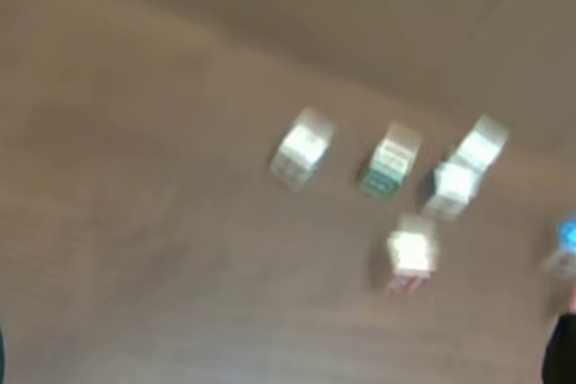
distance from camera to the cube @ <306, 141>, in centimeters?
Answer:
The camera is separated from the cube @ <306, 141> by 44.5 cm.
In this image, is the cube @ <306, 141> narrower than 8 cm? Reply YES or NO.
Answer:
YES.
